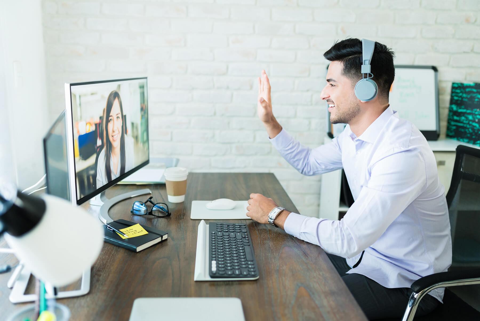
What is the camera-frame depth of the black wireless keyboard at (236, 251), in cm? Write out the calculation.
Edge pixels: (233, 223), (233, 278)
Physical size parallel to the image plane ≈ 14.1 cm
Size in pixels = 278 - 223 = 55 px
Focal length ≈ 390 px
Depth = focal length · physical size / size in pixels = 390 · 14.1 / 55 = 100.0 cm
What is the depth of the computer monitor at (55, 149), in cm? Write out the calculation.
Edge pixels: (64, 110), (68, 200)
Physical size parallel to the image plane ≈ 23.7 cm
Size in pixels = √((68 - 64)² + (200 - 110)²) = 90 px
Depth = focal length · physical size / size in pixels = 390 · 23.7 / 90 = 102.7 cm
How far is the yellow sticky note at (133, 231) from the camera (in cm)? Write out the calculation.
Edge pixels: (120, 236), (145, 230)
Physical size parallel to the image plane ≈ 7.5 cm
Size in pixels = √((145 - 120)² + (236 - 230)²) = 26 px
Depth = focal length · physical size / size in pixels = 390 · 7.5 / 26 = 112.5 cm
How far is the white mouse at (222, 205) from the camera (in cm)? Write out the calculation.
Edge pixels: (206, 204), (236, 204)
Physical size parallel to the image plane ≈ 10.5 cm
Size in pixels = 236 - 206 = 30 px
Depth = focal length · physical size / size in pixels = 390 · 10.5 / 30 = 136.5 cm
